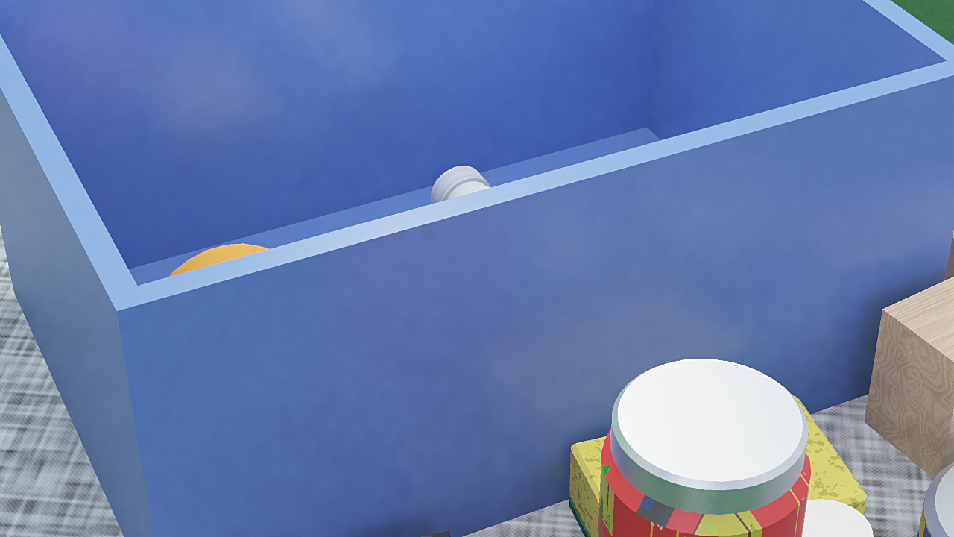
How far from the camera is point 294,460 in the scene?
0.700 m

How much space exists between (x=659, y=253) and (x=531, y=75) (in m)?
0.267

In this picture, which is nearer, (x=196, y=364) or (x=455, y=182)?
(x=196, y=364)

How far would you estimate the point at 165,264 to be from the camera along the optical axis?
0.925 meters

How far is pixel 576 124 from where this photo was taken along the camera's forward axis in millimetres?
1005

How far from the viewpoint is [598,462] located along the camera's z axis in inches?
29.62

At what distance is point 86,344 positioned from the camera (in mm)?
715

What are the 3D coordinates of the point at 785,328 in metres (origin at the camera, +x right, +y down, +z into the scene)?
(0.137, 0.027, 0.789)

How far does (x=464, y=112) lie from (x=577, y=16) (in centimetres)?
8.1

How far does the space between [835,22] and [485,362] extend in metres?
0.249

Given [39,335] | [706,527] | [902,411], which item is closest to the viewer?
[706,527]

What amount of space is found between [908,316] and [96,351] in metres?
0.351

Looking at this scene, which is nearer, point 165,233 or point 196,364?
point 196,364

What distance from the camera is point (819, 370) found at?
816 millimetres

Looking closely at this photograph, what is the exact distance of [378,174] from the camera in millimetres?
961

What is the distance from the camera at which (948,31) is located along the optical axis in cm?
242.9

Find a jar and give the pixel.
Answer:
(704, 455)

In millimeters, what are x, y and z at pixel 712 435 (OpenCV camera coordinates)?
(79, 56, 593)
